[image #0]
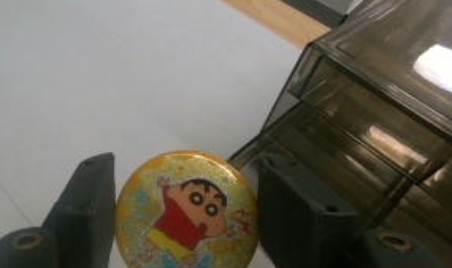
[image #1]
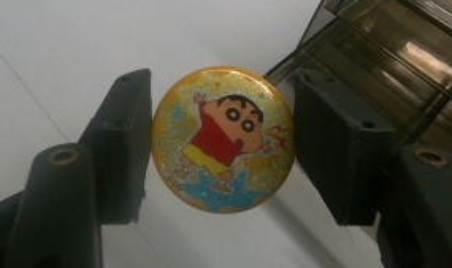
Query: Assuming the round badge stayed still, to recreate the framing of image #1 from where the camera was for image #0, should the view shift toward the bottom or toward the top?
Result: toward the bottom
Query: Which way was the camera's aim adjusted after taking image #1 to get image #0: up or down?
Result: up
